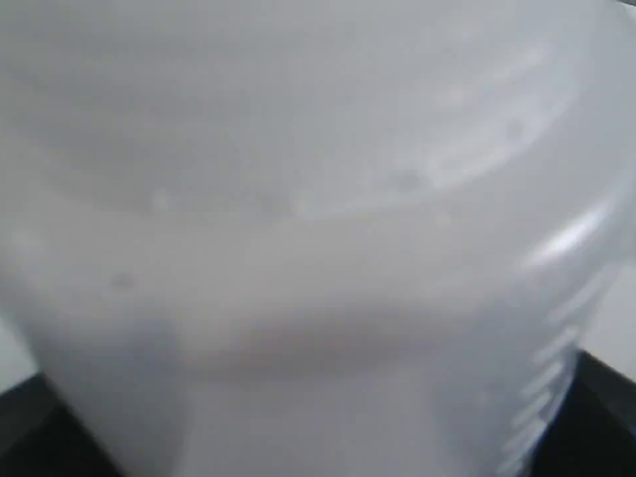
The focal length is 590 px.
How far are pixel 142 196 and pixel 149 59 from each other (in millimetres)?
62

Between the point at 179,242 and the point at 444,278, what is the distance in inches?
3.97

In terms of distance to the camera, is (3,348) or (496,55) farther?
(496,55)

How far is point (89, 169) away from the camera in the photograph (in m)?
0.25

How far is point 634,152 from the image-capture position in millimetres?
270

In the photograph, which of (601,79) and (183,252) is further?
(601,79)

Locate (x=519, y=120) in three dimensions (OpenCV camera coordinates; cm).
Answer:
(9.7, -5.7, 28.4)

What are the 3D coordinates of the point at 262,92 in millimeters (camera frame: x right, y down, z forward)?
(-25, -65, 260)

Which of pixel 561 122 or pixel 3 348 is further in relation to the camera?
pixel 561 122

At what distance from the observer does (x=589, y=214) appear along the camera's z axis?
247 millimetres

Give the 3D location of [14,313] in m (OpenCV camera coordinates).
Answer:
(-0.111, 0.027, 0.220)

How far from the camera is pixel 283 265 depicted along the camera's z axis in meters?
0.22

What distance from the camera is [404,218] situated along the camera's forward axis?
24.4 cm

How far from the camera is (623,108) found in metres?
0.29

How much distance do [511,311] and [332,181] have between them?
9.0 centimetres

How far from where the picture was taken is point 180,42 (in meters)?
0.26

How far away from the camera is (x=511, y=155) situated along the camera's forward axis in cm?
27.2

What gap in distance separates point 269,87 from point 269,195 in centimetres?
5.1

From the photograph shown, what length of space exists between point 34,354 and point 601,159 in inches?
9.75

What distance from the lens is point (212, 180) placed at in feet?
0.82

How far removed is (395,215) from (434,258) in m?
0.03
